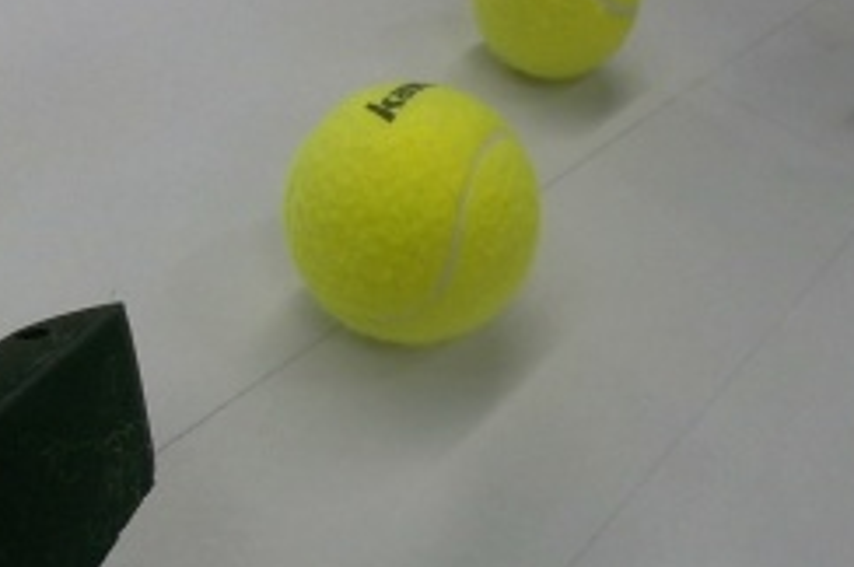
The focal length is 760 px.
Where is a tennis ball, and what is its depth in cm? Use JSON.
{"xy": [411, 194], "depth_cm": 16.9}
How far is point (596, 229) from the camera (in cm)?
25.8
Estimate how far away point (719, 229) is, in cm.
26.8
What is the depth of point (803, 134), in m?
0.316
